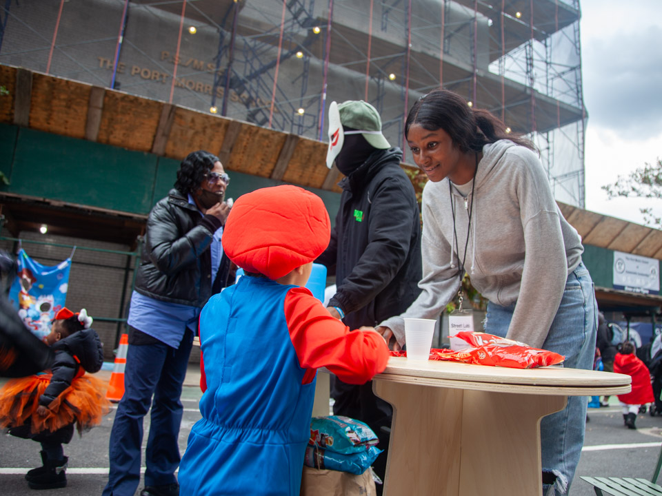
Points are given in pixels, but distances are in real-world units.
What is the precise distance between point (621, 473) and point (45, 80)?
33.6 feet

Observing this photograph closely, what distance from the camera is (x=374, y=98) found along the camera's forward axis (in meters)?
17.7

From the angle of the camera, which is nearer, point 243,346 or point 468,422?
point 243,346

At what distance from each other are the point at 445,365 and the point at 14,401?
293cm

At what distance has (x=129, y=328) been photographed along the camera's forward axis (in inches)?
112

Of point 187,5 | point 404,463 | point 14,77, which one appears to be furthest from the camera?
point 187,5

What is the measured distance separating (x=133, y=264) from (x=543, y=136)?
17400 millimetres

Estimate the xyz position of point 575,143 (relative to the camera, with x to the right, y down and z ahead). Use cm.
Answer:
(1051, -449, 2020)

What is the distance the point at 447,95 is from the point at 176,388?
232 centimetres

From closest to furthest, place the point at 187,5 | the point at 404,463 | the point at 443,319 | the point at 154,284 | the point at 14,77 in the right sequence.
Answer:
the point at 404,463 → the point at 154,284 → the point at 14,77 → the point at 443,319 → the point at 187,5

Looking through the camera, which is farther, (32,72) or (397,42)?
(397,42)

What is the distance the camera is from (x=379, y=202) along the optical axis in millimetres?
2645

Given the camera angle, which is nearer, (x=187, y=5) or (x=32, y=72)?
(x=32, y=72)

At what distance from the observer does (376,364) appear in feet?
4.60

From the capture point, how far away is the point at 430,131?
208cm

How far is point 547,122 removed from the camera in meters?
20.9

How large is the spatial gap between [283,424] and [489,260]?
3.87ft

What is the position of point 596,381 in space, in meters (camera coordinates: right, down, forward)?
(0.73, 0.37, 1.29)

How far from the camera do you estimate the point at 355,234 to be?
9.32ft

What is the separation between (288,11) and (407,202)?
49.2ft

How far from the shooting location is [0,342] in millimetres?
1631

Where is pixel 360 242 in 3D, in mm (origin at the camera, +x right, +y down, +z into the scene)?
(172, -34, 2765)

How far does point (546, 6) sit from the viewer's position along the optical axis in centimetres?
2099
